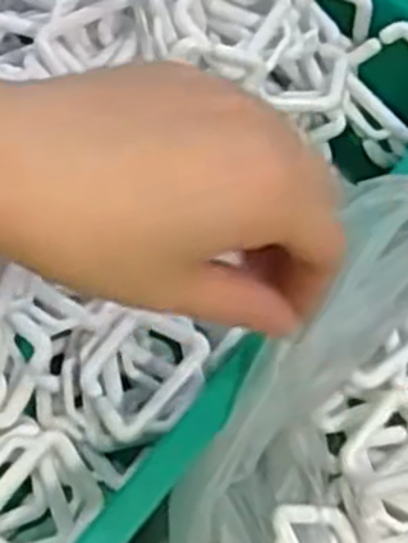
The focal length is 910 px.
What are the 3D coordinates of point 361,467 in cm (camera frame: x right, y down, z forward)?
(6.4, 8.0, 40.4)

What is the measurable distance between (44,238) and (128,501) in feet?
0.445

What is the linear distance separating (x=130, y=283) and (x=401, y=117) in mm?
232

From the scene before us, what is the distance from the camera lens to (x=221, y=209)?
26.6 cm

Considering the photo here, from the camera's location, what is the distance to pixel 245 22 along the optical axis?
16.57 inches

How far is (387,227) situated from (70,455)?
162mm

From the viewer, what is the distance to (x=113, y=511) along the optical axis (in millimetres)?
349

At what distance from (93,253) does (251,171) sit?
0.170 feet

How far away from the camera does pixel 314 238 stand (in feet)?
0.939

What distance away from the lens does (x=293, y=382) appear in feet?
1.214

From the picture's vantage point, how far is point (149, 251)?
0.268 m

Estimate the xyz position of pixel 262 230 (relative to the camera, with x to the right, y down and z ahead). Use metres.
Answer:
(0.017, -0.013, 0.274)

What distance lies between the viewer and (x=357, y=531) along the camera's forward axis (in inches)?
15.79

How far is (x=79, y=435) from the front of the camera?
1.367 ft

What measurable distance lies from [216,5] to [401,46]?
95mm

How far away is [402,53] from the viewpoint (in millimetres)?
451

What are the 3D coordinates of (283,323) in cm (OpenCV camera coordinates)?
(2.6, 1.7, 31.4)
